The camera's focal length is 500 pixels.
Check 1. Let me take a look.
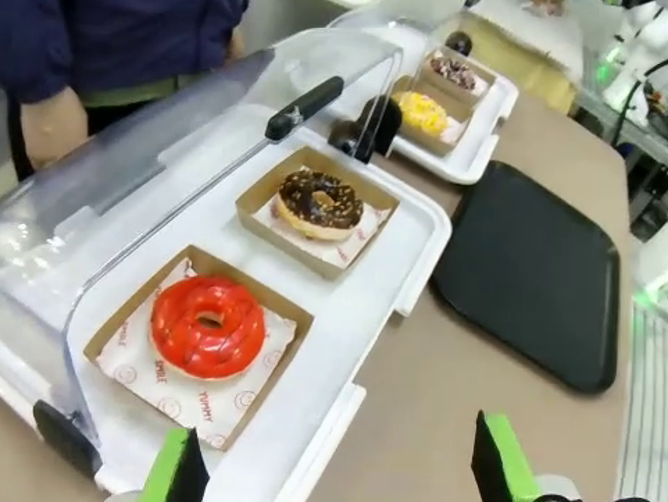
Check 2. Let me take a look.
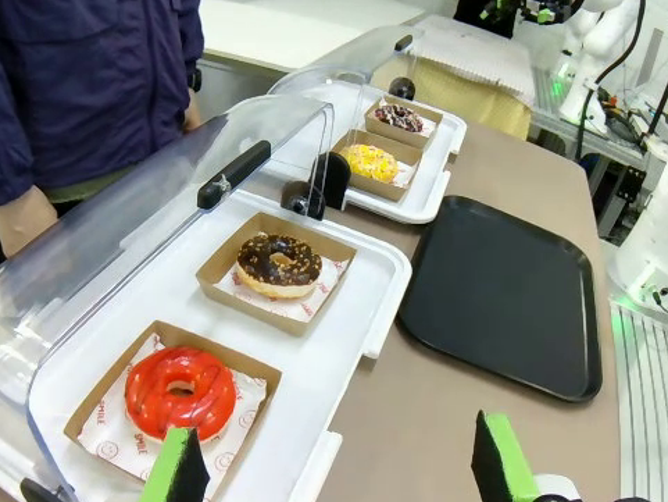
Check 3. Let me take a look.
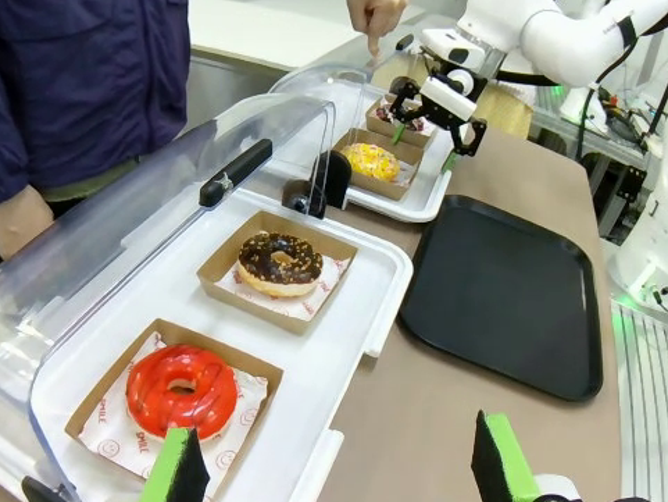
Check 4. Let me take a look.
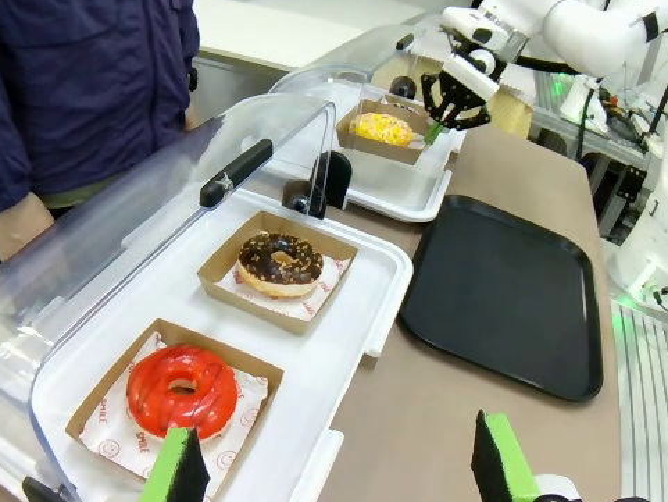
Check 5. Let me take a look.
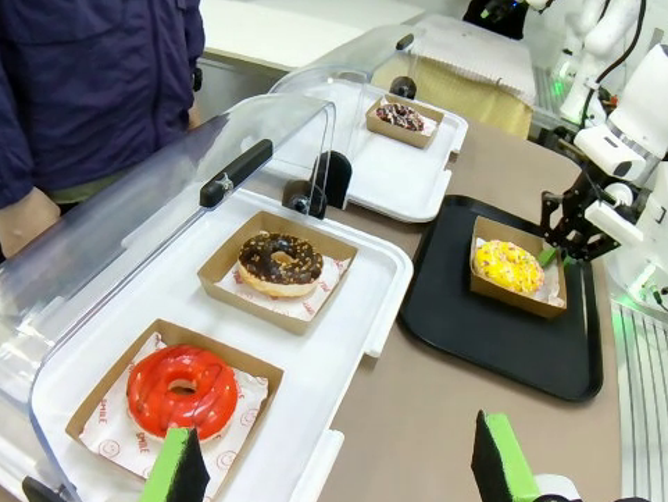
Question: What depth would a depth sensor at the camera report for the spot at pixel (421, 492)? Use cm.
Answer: about 38.8 cm

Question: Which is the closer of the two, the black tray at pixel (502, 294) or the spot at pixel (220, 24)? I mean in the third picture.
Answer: the black tray at pixel (502, 294)

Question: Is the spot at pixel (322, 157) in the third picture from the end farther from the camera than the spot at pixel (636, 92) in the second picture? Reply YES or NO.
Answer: NO

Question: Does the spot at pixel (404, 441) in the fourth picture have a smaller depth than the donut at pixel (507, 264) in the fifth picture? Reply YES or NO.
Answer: YES

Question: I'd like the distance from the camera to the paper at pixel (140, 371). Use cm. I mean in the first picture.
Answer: about 36.4 cm

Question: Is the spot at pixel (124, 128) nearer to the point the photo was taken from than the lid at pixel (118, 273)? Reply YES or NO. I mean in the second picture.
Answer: NO

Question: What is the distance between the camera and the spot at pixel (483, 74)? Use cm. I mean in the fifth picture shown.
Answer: about 195.3 cm

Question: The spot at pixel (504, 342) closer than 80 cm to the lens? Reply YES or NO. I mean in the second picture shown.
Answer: YES

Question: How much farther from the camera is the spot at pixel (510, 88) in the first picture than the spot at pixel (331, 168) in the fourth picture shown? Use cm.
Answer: 27.5 cm

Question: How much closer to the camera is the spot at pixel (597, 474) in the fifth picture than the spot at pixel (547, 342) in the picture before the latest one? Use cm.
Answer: 13.9 cm

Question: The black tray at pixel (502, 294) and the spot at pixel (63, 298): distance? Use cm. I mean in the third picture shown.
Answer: about 52.4 cm

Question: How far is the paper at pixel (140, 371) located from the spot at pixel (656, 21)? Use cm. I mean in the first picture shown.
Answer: about 230.8 cm

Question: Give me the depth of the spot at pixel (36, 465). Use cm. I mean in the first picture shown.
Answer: about 29.6 cm

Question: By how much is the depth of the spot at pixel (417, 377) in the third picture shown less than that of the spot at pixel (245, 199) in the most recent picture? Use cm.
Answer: 15.3 cm

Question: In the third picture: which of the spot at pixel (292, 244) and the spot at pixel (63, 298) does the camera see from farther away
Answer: the spot at pixel (292, 244)

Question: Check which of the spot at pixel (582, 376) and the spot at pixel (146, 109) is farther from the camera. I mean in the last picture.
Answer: the spot at pixel (146, 109)

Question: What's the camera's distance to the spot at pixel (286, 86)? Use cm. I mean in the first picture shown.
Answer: about 36.3 cm

